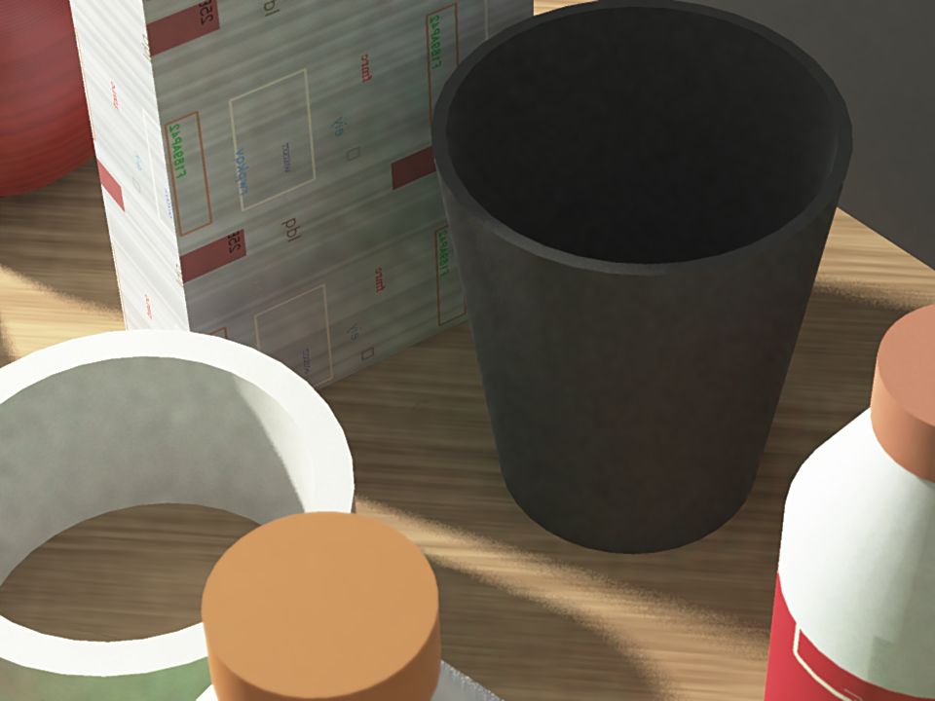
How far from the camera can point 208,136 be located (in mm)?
514

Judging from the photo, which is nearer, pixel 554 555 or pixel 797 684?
pixel 797 684

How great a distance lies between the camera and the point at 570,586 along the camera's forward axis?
543 millimetres

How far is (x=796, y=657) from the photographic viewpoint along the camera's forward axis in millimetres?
441

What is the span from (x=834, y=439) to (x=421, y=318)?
0.17 m

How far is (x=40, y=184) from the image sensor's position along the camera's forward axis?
616 mm

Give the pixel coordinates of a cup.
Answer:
[649, 177]

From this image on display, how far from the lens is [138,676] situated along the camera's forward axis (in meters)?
0.47

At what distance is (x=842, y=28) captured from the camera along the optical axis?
589 millimetres

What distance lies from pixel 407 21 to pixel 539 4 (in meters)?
0.17

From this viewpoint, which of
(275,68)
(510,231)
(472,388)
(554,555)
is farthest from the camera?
(472,388)

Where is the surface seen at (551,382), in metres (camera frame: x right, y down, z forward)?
(0.017, 0.006, 0.506)

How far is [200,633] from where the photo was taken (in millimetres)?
476

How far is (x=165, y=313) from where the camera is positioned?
558mm

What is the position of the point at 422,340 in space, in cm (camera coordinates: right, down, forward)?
(-1.1, -0.2, 59.5)

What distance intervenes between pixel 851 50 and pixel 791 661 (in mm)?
197

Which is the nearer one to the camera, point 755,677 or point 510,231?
point 510,231

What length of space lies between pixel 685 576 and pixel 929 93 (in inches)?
5.07
